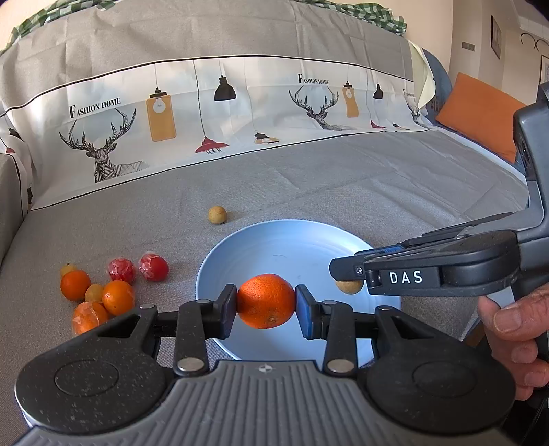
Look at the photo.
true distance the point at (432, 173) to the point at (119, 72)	0.782 m
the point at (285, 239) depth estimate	0.310 m
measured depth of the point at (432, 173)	0.532 m
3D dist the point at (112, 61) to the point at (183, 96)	0.203 m
